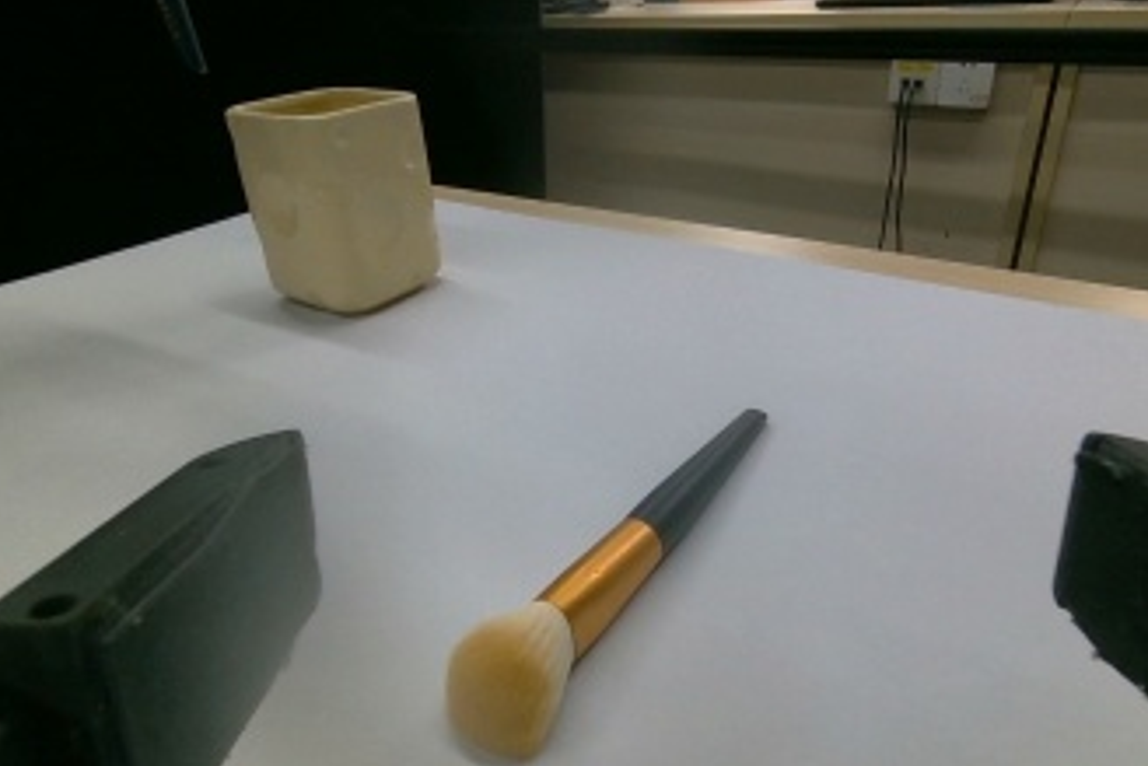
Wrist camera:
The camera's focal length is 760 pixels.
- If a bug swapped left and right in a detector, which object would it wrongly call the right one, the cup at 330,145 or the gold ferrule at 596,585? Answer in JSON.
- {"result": "the cup"}
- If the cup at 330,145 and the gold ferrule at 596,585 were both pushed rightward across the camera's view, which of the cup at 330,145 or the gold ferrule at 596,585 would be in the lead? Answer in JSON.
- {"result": "the gold ferrule"}
